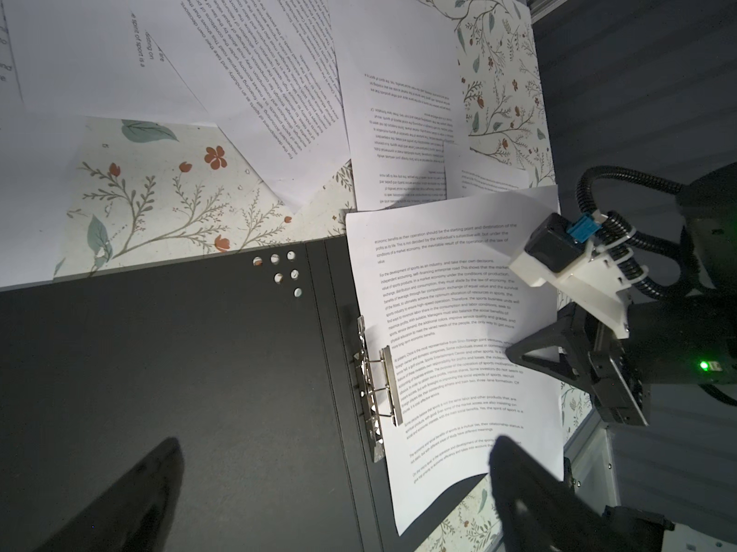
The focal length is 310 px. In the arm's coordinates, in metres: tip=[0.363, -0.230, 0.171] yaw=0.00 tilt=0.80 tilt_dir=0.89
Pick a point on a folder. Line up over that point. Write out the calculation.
Folder: pixel (107, 383)
Spot straight below the gripper: (213, 378)
Error right in the picture ≈ -0.062 m
Error up in the picture ≈ 0.003 m
Picture right, in the arm's axes = (cos(yaw), sin(yaw)) = (cos(0.00), sin(0.00)) = (1.000, 0.000)
Picture up, in the arm's axes = (-sin(yaw), cos(yaw)) = (0.000, 1.000)
Move = error right × picture right + error up × picture up = -0.062 × (1.000, 0.000) + 0.003 × (0.000, 1.000) = (-0.062, 0.003) m
New position = tip + move = (0.363, -0.230) + (-0.062, 0.003) = (0.301, -0.227) m
Distance to move = √((-0.062)² + 0.003²) = 0.062 m
Lined up to begin with (within 0.02 m)? 0.062 ≥ 0.02, so no
